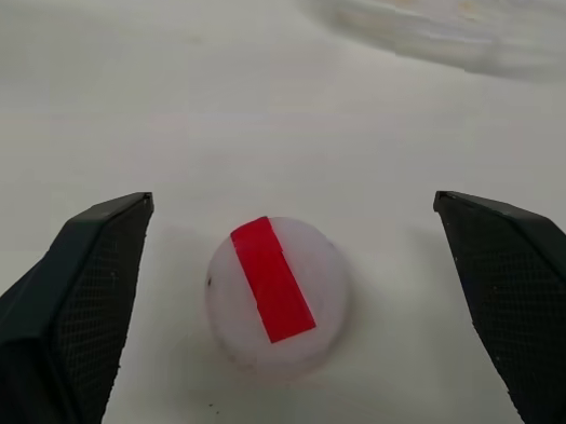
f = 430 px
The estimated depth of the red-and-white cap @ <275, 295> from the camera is 9.6cm.
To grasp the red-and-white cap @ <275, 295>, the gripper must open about 3.3cm.
